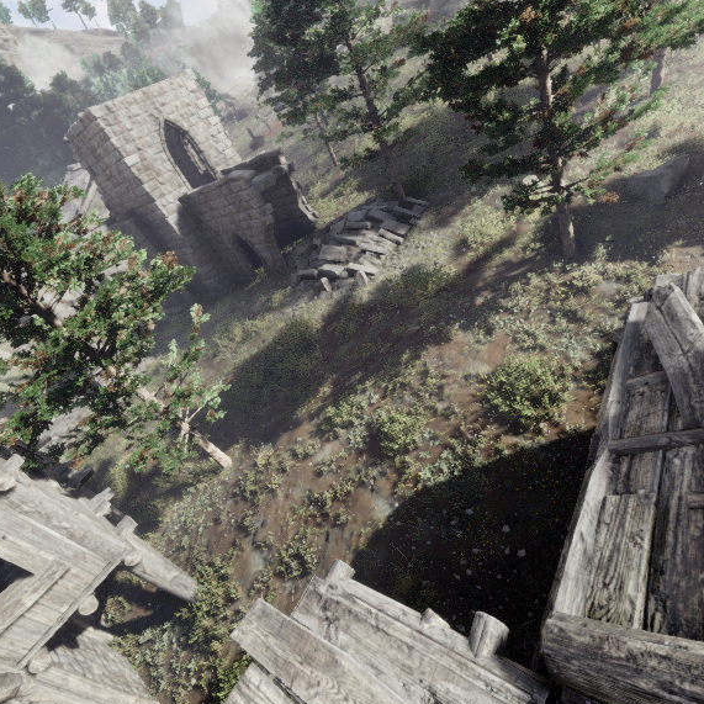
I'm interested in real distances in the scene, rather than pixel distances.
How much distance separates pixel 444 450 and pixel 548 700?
628 cm

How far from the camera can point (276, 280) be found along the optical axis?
66.5 feet

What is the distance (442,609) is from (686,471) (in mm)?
5361

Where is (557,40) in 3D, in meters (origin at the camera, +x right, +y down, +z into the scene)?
(3.79, -5.71, 7.23)

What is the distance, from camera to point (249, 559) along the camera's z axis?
9.79 m

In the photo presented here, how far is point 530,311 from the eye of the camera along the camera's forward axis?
10487 millimetres

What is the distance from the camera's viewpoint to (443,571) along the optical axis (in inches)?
285

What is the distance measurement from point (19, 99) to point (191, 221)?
3864cm

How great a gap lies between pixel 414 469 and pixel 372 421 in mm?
2141

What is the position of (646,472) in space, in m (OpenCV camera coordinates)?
(2.57, 1.05, 3.30)

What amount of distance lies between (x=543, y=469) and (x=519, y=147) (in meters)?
15.2

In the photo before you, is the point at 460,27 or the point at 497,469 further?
the point at 460,27

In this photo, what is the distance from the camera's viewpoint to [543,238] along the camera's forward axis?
12.2m

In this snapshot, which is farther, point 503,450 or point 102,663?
point 102,663

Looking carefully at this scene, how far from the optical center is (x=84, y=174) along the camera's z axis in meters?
27.7

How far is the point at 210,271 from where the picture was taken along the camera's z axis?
2240cm

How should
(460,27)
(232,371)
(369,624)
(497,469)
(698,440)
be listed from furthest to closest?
(232,371) → (460,27) → (497,469) → (369,624) → (698,440)

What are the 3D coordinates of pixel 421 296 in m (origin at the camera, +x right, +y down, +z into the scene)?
(2.26, -1.79, 12.76)

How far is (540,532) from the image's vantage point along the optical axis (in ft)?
22.6

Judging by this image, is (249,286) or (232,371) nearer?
(232,371)

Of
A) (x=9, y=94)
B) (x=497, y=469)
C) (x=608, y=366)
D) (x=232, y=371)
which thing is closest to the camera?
(x=497, y=469)

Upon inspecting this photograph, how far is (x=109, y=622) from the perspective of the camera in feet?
36.9

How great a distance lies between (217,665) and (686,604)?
9615 millimetres
